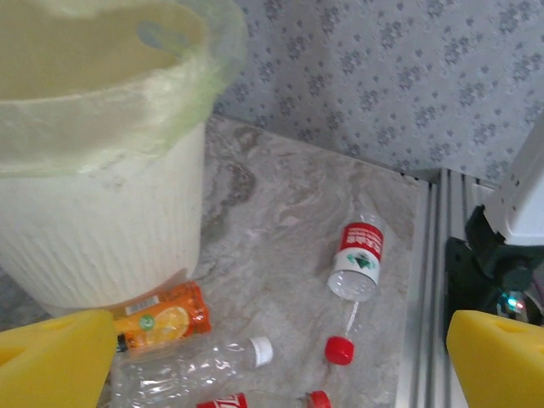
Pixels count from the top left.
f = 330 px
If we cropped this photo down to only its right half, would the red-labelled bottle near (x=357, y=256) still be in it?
yes
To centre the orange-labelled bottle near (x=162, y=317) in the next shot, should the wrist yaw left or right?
left
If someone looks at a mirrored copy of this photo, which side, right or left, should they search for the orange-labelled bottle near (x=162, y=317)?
right
